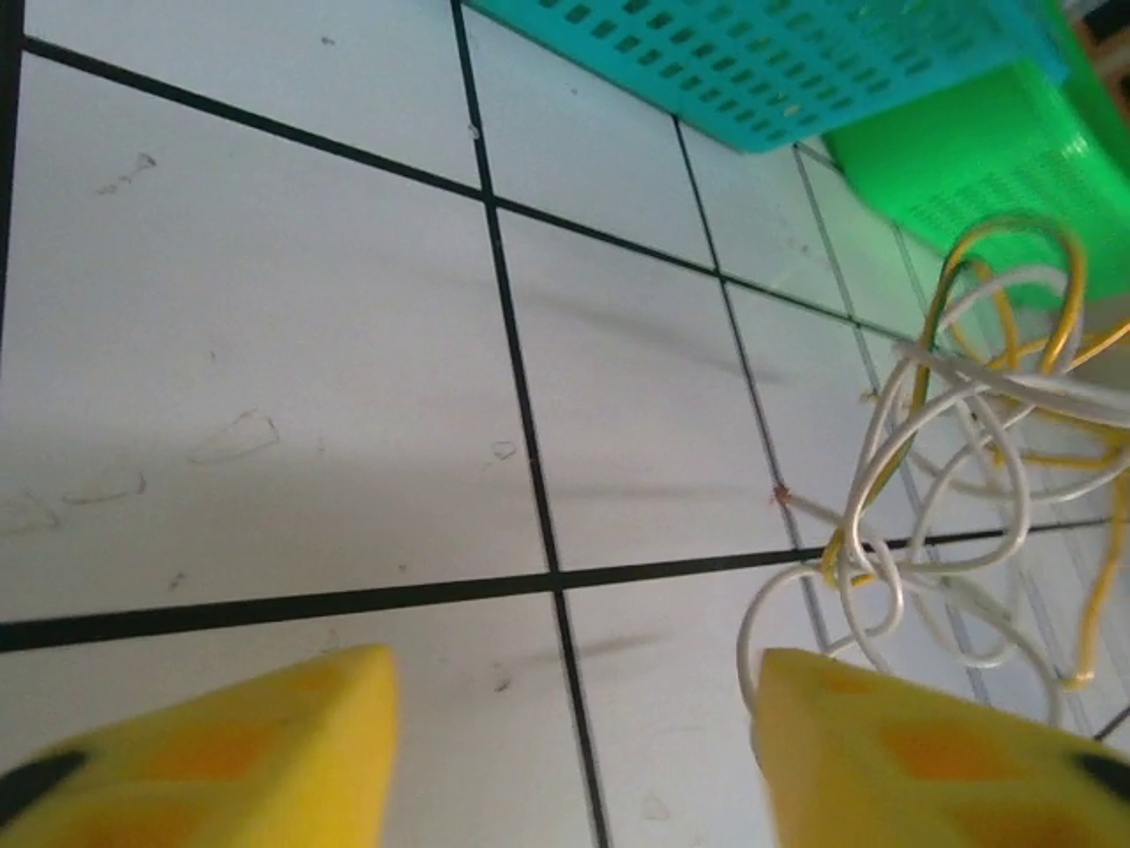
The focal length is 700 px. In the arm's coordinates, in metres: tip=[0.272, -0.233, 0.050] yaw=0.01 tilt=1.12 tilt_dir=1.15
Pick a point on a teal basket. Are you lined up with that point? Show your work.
Teal basket: at (767, 75)
Going straight down, the gripper lands at: (412, 710)
Offset right in the picture ≈ 0.086 m
Offset up in the picture ≈ 0.203 m
Picture right, in the arm's axes = (cos(yaw), sin(yaw)) = (cos(0.01), sin(0.01)) = (1.000, 0.010)
Picture up, in the arm's axes = (-sin(yaw), cos(yaw)) = (-0.010, 1.000)
Move = offset right × picture right + offset up × picture up = 0.086 × (1.000, 0.010) + 0.203 × (-0.010, 1.000) = (0.084, 0.204) m
New position = tip + move = (0.272, -0.233) + (0.084, 0.204) = (0.356, -0.029) m
Length of the move = √(0.084² + 0.204²) = 0.221 m
Lined up (within 0.02 m)? 0.221 ≥ 0.02, so no
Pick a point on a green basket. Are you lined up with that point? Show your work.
Green basket: at (1007, 142)
Going straight down, the gripper lands at: (412, 710)
Offset right in the picture ≈ 0.223 m
Offset up in the picture ≈ 0.245 m
Picture right, in the arm's axes = (cos(yaw), sin(yaw)) = (cos(0.01), sin(0.01)) = (1.000, 0.010)
Picture up, in the arm's axes = (-sin(yaw), cos(yaw)) = (-0.010, 1.000)
Move = offset right × picture right + offset up × picture up = 0.223 × (1.000, 0.010) + 0.245 × (-0.010, 1.000) = (0.221, 0.247) m
New position = tip + move = (0.272, -0.233) + (0.221, 0.247) = (0.493, 0.014) m
Length of the move = √(0.221² + 0.247²) = 0.331 m
Lined up (within 0.02 m)? 0.331 ≥ 0.02, so no
